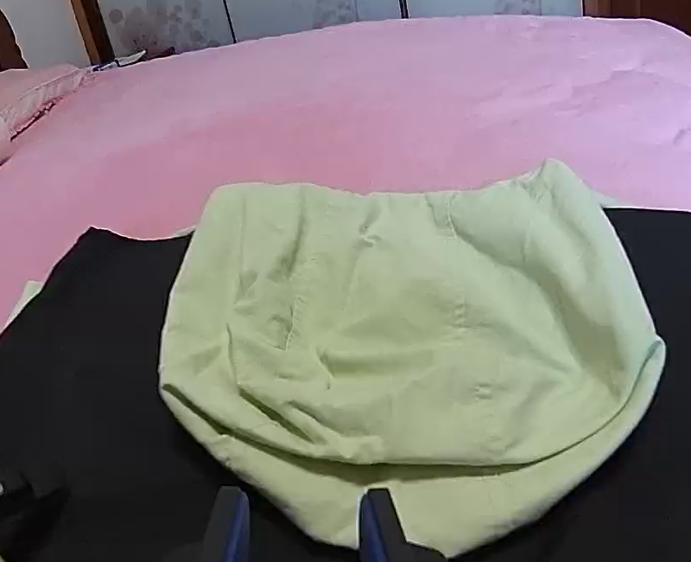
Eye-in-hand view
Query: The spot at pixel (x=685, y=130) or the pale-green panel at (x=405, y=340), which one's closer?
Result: The pale-green panel at (x=405, y=340)
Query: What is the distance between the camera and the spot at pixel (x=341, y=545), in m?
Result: 0.183 m
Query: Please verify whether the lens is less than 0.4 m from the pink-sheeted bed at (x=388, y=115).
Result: No
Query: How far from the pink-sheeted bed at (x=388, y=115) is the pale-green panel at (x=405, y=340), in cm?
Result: 44.9 cm
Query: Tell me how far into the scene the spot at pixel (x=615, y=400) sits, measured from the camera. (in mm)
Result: 202 mm
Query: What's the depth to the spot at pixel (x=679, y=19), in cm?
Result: 213.5 cm
